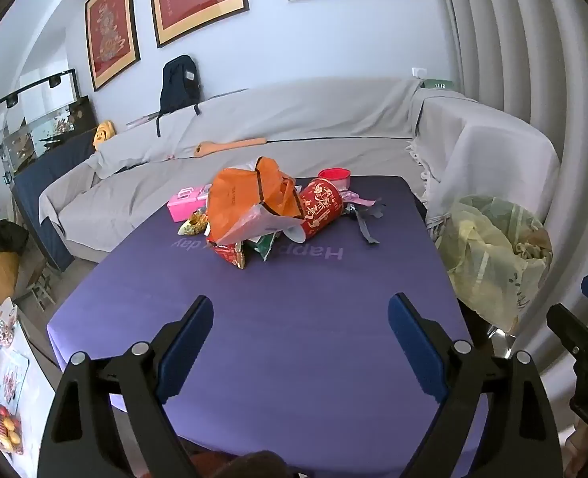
farther of point x=441, y=422 and point x=203, y=327 ... point x=203, y=327
point x=298, y=379/point x=212, y=60 farther from lens ... point x=212, y=60
point x=445, y=87 distance from viewpoint ... 31 inches
